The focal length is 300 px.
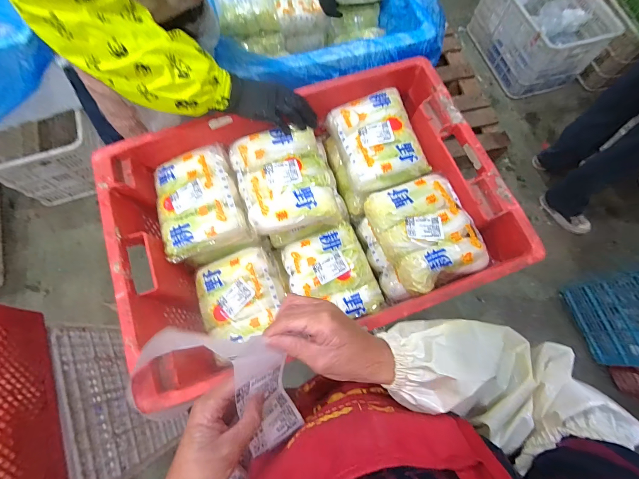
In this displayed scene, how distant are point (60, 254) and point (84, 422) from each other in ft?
3.325

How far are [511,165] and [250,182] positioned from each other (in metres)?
1.572

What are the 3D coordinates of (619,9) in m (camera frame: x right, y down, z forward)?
(1.563, -1.200, 1.569)

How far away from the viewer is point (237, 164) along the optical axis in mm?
520

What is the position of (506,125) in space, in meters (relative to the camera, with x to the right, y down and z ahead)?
(1.043, -0.634, 1.678)

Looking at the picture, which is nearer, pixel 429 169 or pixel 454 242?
pixel 454 242

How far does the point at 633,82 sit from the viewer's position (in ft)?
3.912

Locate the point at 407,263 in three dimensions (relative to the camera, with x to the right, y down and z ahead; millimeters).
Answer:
(140, 38, 477)

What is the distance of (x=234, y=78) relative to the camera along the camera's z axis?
488 millimetres

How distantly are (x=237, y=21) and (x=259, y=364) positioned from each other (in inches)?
38.92

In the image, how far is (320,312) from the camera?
27.5 cm

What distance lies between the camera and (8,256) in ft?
4.404

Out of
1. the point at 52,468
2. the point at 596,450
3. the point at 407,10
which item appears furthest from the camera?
the point at 407,10

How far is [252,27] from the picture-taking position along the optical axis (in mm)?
916

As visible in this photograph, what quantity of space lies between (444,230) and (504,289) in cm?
115.8

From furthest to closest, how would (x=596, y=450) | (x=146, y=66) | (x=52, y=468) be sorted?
(x=52, y=468) → (x=146, y=66) → (x=596, y=450)

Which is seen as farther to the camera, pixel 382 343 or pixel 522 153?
pixel 522 153

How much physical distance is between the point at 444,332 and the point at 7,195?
6.422 ft

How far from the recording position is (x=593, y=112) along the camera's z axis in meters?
1.388

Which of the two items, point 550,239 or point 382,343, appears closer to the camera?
point 382,343

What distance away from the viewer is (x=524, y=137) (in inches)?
64.22

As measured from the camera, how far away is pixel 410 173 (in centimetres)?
55.1

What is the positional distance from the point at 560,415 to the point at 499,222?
0.313 metres
